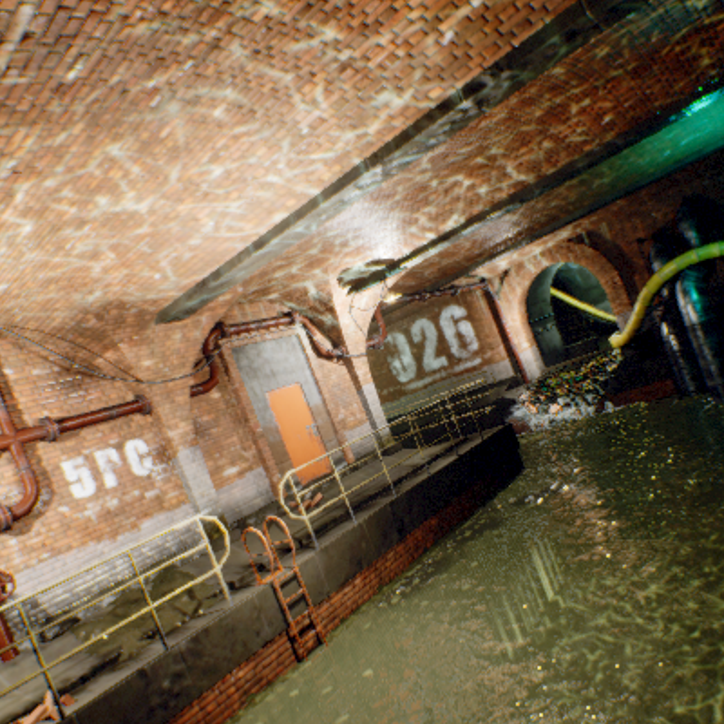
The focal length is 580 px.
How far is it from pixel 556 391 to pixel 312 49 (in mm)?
17002

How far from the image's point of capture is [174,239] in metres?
7.40

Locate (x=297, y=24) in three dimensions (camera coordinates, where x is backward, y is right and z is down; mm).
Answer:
(-4594, -472, -2512)

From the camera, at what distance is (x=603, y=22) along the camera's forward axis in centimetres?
531

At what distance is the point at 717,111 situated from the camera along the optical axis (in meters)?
11.7

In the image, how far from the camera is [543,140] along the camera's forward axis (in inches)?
362

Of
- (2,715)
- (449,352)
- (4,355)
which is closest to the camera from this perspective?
(2,715)

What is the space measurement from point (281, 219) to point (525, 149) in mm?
4311

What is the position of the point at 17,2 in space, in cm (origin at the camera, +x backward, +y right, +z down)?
(-330, -182, -188)

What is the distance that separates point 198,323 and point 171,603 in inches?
185

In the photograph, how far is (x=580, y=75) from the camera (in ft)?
24.7

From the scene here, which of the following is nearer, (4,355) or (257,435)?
(4,355)

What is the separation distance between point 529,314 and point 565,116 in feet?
52.1

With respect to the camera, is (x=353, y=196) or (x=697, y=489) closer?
(x=353, y=196)

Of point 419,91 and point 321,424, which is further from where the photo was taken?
point 321,424

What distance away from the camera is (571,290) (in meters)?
29.9

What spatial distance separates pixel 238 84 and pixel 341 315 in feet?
28.7

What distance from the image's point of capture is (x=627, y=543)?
54.8 feet

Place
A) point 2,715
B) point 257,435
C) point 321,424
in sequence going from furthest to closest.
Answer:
point 321,424 → point 257,435 → point 2,715

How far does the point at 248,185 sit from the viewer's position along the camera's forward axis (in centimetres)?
664

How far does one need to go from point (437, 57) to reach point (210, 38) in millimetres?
2040

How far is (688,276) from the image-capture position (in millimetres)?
13851

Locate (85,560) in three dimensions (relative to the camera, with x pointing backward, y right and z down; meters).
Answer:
(-8.60, -4.12, 3.00)
